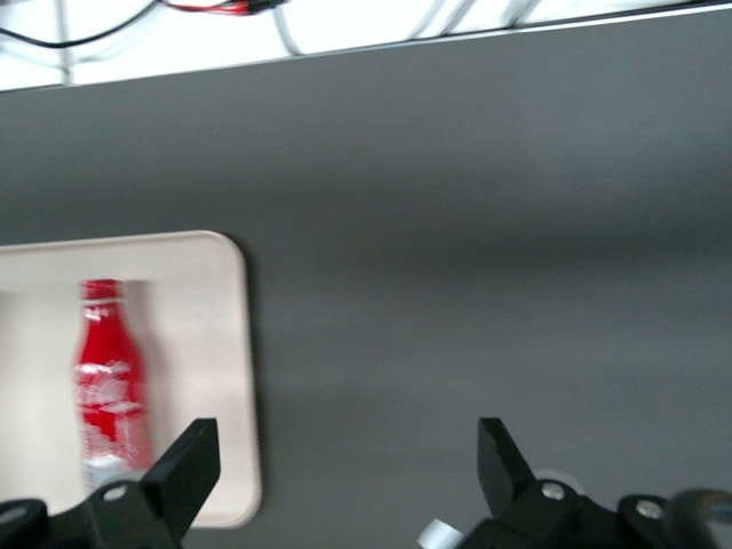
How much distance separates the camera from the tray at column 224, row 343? About 40.4 cm.
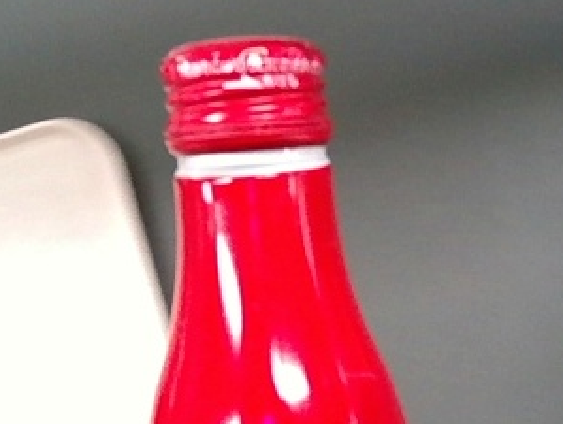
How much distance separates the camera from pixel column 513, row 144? About 39.7 cm.
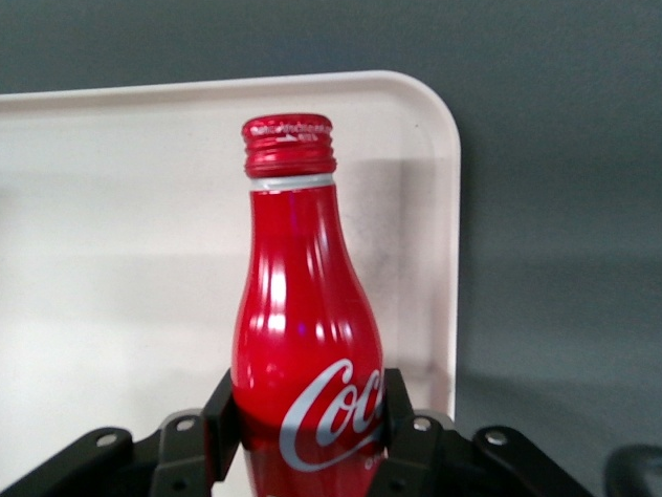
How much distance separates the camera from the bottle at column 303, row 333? About 11.5 cm.
